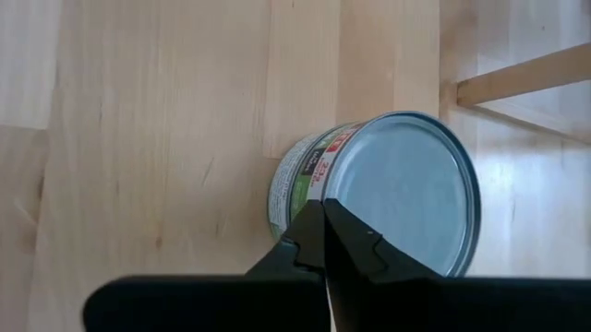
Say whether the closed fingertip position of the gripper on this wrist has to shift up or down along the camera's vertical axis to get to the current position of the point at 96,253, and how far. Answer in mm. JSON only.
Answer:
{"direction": "down", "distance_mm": 20}

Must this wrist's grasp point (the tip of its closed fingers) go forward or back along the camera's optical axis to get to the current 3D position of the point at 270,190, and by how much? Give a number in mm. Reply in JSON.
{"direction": "forward", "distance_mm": 56}

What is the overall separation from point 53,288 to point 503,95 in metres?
0.29

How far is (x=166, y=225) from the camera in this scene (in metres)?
0.14

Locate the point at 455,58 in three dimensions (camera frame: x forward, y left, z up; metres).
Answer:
(0.242, -0.132, 0.088)

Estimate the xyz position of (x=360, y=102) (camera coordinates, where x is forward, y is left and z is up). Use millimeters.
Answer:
(198, -45, 42)

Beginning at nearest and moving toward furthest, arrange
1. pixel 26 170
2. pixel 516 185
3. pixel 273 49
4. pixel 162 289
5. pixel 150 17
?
1. pixel 162 289
2. pixel 26 170
3. pixel 150 17
4. pixel 273 49
5. pixel 516 185

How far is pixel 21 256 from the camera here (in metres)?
0.12

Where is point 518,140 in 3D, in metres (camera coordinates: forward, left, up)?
(0.278, -0.211, 0.024)

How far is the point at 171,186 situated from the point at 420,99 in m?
0.18

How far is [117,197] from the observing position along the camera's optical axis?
0.444 feet

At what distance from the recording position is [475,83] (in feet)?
0.75

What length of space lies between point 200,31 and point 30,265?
0.423 ft

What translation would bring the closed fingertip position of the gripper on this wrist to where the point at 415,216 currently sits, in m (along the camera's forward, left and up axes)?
(0.026, -0.045, -0.004)

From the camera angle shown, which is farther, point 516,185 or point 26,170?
point 516,185

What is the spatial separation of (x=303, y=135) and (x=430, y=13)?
0.15 meters

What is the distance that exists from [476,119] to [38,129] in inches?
11.48

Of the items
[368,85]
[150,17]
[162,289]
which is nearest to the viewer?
[162,289]

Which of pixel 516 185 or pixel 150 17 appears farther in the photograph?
pixel 516 185

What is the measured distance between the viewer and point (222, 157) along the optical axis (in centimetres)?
15.7

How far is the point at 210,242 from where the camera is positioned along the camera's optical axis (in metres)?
0.15

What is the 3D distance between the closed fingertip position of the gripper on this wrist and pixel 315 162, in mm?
28

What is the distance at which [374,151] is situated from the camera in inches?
5.00

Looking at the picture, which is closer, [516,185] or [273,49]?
[273,49]

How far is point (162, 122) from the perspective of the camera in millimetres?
145

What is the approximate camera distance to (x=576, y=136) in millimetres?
323

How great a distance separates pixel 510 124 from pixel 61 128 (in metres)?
0.33
